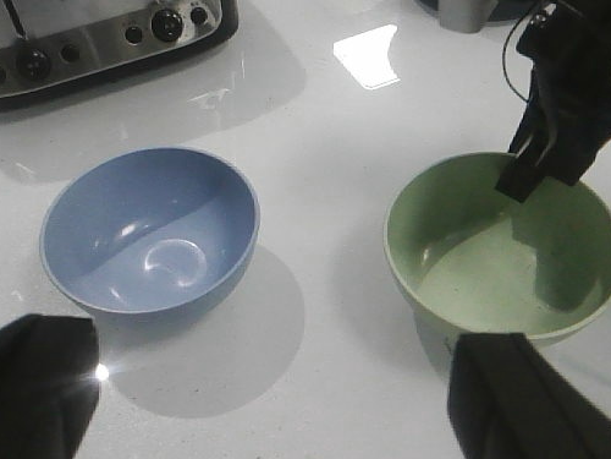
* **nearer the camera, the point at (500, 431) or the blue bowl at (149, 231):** the point at (500, 431)
